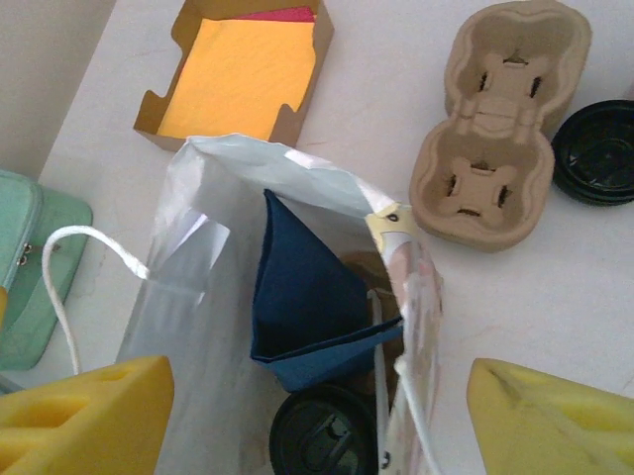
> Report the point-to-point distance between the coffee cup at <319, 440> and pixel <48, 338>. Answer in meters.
0.447
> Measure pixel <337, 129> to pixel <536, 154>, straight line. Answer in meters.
0.227
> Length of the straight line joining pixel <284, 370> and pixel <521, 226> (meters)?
0.218
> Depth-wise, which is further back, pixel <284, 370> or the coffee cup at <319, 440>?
coffee cup at <319, 440>
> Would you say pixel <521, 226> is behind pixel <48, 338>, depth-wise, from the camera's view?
No.
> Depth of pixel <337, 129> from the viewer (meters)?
0.469
